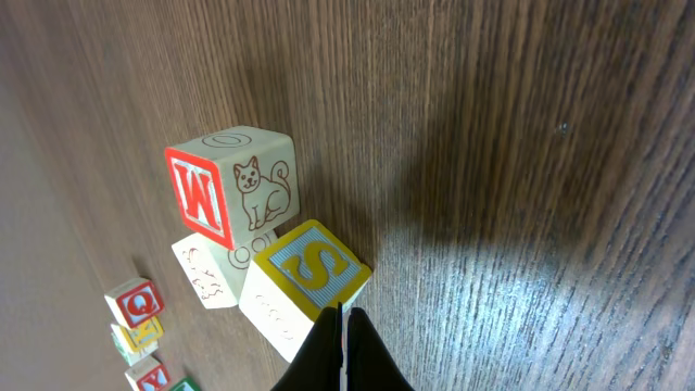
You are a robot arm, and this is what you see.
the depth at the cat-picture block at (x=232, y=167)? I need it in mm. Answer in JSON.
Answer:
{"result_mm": 101}
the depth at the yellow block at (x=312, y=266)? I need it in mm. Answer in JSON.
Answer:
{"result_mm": 112}
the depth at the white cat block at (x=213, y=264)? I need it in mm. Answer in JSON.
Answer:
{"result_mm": 125}
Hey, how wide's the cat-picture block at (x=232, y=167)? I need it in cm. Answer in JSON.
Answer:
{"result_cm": 4.1}
